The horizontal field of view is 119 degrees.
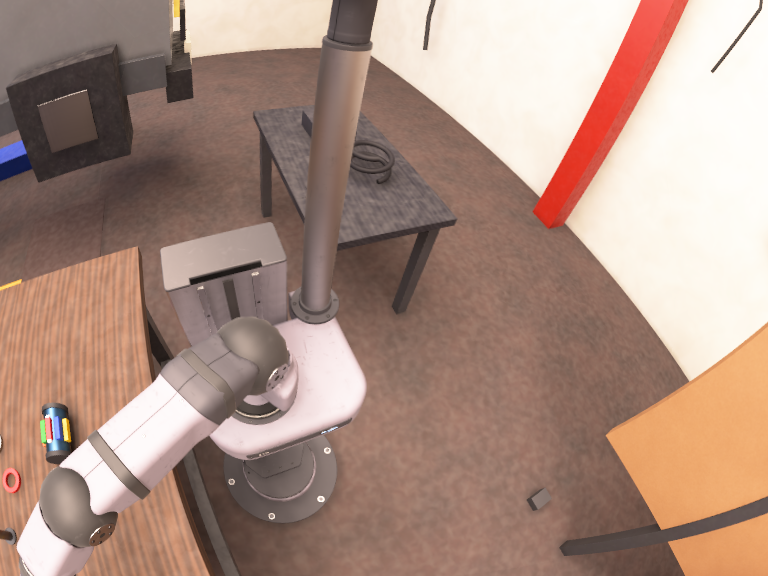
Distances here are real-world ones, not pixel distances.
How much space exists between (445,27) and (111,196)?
12.423ft

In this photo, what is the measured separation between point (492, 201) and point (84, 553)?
3.132 meters

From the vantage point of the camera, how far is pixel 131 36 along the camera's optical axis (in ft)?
3.701

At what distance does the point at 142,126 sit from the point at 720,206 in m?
4.773

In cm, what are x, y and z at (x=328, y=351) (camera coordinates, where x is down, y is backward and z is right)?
(10.8, -62.0, -9.5)

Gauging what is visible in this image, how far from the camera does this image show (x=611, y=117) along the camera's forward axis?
2.046m

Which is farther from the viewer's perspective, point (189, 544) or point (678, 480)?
point (678, 480)

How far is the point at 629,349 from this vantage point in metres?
2.222

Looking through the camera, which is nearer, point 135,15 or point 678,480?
point 678,480

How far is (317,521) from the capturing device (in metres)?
1.291

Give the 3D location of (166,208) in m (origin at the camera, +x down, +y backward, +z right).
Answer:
(-0.540, -2.179, -1.478)

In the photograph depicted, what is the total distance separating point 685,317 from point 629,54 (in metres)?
1.924

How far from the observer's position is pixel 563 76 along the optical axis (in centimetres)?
250.7

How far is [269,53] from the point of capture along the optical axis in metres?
4.395

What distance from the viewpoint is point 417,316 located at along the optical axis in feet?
6.712

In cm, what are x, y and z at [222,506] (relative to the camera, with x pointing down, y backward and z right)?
(89.7, -123.7, -66.3)

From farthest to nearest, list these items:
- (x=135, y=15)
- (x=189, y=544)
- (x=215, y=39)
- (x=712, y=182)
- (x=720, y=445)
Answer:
(x=215, y=39)
(x=712, y=182)
(x=135, y=15)
(x=720, y=445)
(x=189, y=544)

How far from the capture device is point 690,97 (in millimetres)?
1650

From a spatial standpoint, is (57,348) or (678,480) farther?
(678,480)

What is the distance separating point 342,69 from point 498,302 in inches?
81.85

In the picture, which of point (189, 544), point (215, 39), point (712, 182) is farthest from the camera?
point (215, 39)

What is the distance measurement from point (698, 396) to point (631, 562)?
137.9 cm

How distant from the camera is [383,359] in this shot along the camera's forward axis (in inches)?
72.31
